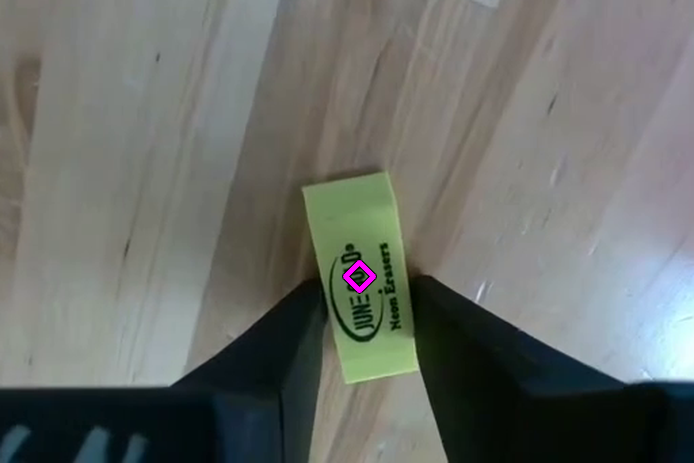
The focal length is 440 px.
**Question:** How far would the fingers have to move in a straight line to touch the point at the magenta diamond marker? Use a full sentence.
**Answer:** From the fingertips, the distance to the point at the magenta diamond marker comes to 23 mm.

